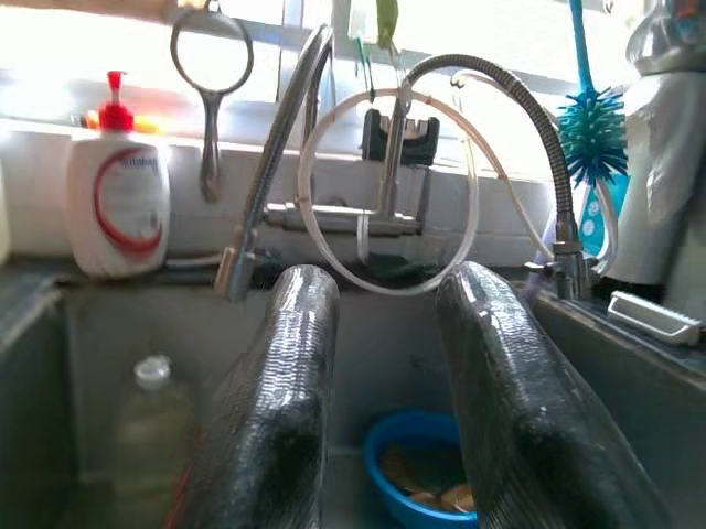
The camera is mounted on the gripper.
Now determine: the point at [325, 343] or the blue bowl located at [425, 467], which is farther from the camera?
blue bowl located at [425, 467]
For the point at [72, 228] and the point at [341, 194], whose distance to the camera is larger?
point at [341, 194]
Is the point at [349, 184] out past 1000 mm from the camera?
no
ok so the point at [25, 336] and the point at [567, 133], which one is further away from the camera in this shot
point at [567, 133]
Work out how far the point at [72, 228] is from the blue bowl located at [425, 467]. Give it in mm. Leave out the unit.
441
